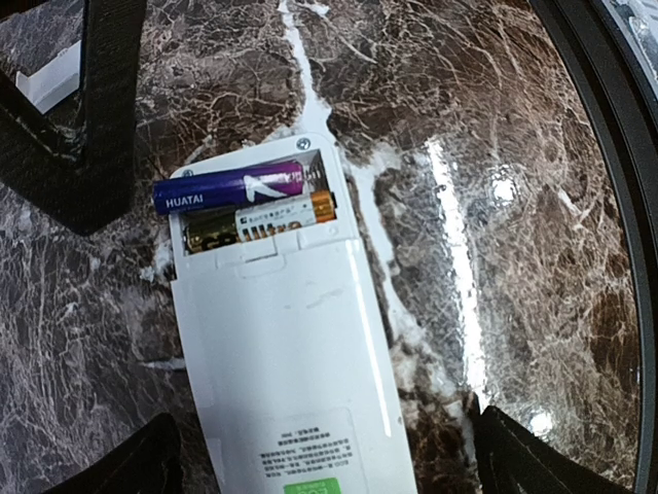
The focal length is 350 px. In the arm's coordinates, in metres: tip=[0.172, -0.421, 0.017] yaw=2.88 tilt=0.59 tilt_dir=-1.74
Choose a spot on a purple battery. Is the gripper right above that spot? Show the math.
Purple battery: pixel (250, 185)
Where the gripper would land: (328, 435)
Offset right in the image ≈ -0.020 m
Offset up in the image ≈ 0.070 m
Image right, in the arm's axes = (cos(yaw), sin(yaw)) = (cos(2.88), sin(2.88)) = (-0.966, 0.259)
Image up, in the arm's axes = (-sin(yaw), cos(yaw)) = (-0.259, -0.966)
Move = offset right * image right + offset up * image up = -0.020 * (-0.966, 0.259) + 0.070 * (-0.259, -0.966) = (0.001, -0.073) m
Goal = tip + move = (0.172, -0.421) + (0.001, -0.073) = (0.173, -0.494) m
Distance to move = sqrt(0.001^2 + (-0.073)^2) = 0.073 m
Lined up (within 0.02 m)? 0.073 >= 0.02, so no
